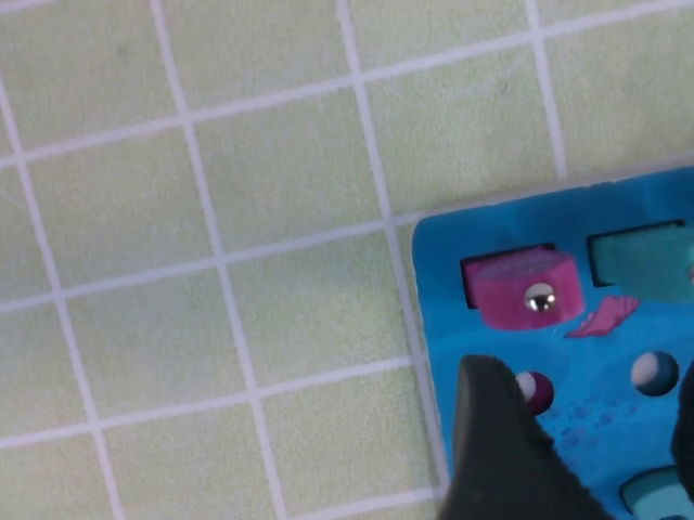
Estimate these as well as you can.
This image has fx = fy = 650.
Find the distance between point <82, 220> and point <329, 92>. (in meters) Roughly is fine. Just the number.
0.08
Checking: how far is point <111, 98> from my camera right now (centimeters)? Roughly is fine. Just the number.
18
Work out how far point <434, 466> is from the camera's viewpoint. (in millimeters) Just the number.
76
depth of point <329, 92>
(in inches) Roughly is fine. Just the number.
7
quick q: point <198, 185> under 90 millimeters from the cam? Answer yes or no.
No.
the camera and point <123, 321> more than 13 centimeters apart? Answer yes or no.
Yes.
